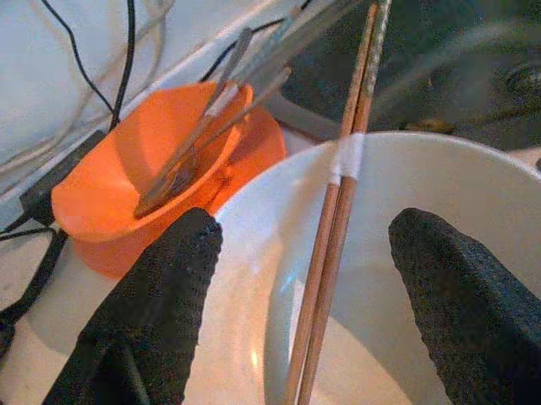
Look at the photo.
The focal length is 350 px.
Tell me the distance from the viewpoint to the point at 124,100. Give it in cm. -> roughly 42.4 centimetres
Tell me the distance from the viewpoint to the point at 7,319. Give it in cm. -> roughly 31.7 centimetres
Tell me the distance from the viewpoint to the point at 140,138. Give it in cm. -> roughly 33.7 centimetres
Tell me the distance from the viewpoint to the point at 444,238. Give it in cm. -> roughly 7.8 centimetres
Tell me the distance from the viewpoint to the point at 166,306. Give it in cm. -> roughly 6.6 centimetres
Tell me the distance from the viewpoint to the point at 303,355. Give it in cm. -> roughly 13.3 centimetres
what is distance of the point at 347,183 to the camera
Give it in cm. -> roughly 15.0 centimetres
